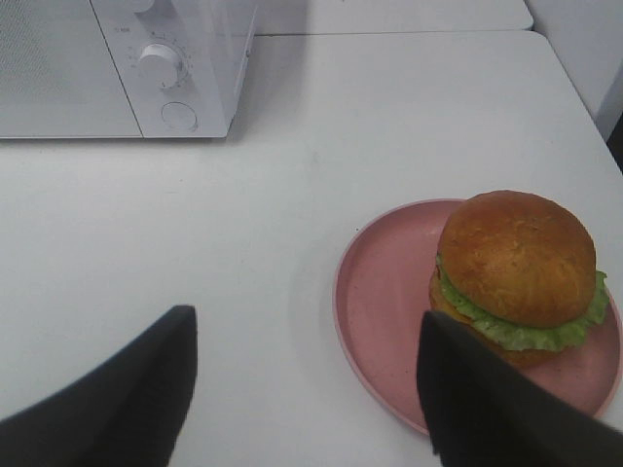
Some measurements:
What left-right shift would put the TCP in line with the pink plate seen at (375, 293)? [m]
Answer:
0.06 meters to the right.
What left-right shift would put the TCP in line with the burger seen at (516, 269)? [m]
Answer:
0.13 meters to the right.
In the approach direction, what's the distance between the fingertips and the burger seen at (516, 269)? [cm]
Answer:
17 centimeters.
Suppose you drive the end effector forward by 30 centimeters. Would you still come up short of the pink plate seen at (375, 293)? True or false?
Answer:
False.
